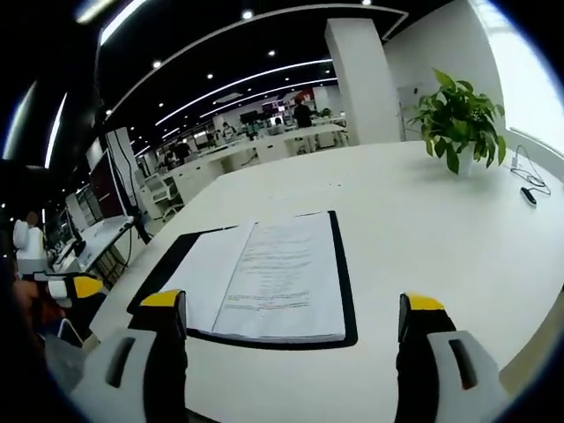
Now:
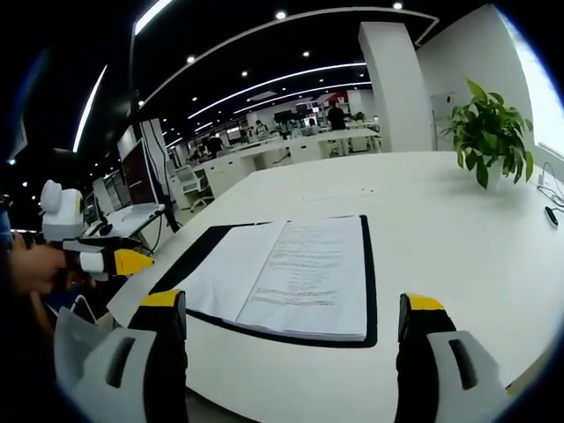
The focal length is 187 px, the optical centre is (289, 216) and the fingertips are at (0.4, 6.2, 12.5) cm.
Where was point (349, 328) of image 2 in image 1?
[327, 328]
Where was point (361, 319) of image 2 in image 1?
[338, 318]
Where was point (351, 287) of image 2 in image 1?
[324, 286]
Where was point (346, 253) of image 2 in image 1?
[317, 251]
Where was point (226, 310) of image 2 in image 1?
[201, 321]
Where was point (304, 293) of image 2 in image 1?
[277, 296]
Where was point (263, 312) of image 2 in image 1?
[237, 320]
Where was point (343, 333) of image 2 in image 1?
[320, 334]
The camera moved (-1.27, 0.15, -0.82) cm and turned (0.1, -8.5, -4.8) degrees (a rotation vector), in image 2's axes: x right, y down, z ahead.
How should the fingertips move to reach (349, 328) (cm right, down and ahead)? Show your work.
Same point in image 1: (327, 328)
Lens distortion: too large to triangulate
Depth by eye ≈ 19.2 cm
Right of the camera ≈ 7.5 cm
Down from the camera ≈ 13.8 cm
Offset = (right, down, depth) - fingertips = (7.5, 13.8, 19.2) - (0.4, 6.2, 12.5) = (7.1, 7.6, 6.7) cm
Would the fingertips close on that exact spot? no
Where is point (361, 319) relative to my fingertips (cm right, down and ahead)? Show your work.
Same point in image 1: (338, 318)
Lens distortion: too large to triangulate
Depth by eye ≈ 19.8 cm
Right of the camera ≈ 9.2 cm
Down from the camera ≈ 13.1 cm
Offset = (right, down, depth) - fingertips = (9.2, 13.1, 19.8) - (0.4, 6.2, 12.5) = (8.8, 6.9, 7.3) cm
Would the fingertips close on that exact spot? no
